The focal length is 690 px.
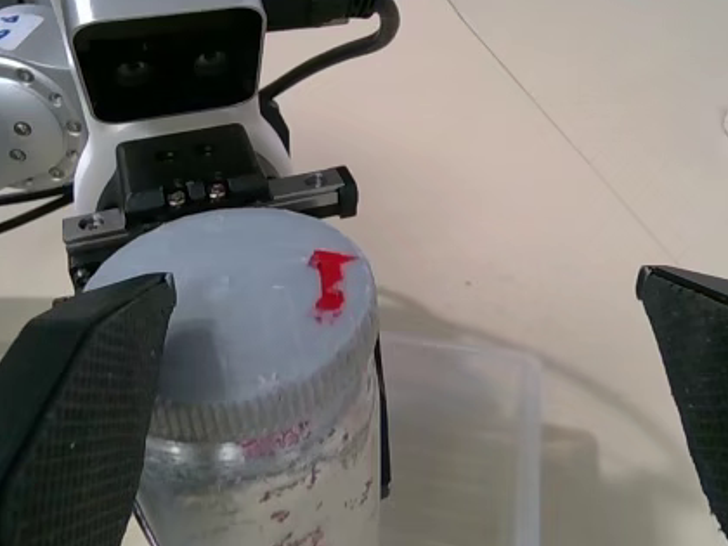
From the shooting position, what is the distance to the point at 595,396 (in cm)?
32.5

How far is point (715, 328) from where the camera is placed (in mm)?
84

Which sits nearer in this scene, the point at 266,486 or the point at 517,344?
the point at 266,486

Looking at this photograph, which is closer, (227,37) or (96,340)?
(96,340)

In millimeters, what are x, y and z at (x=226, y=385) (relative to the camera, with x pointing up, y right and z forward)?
(-16, -20, 100)

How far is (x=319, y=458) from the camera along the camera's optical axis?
4.36 inches

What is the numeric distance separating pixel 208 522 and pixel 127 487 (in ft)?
0.11

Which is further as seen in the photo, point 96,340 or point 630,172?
point 630,172

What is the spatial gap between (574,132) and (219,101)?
0.37 metres

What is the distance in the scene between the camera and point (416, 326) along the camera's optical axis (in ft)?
1.17

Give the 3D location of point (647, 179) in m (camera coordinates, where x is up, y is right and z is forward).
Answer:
(0.063, 0.188, 0.450)

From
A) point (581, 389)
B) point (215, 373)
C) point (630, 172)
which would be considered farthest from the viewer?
point (630, 172)

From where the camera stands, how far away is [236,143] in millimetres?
187

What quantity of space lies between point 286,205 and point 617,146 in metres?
0.36

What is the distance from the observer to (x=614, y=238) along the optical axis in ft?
1.34

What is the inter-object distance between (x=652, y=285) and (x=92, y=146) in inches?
5.89

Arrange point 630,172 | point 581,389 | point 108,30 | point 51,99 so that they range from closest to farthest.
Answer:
point 108,30 < point 51,99 < point 581,389 < point 630,172

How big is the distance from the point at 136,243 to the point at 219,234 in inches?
0.63

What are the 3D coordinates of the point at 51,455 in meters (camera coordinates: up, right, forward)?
(-0.016, -0.028, 0.062)

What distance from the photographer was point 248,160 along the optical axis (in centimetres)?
18.3

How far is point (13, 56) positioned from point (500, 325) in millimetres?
252

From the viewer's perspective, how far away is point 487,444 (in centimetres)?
30.5

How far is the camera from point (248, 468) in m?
0.10
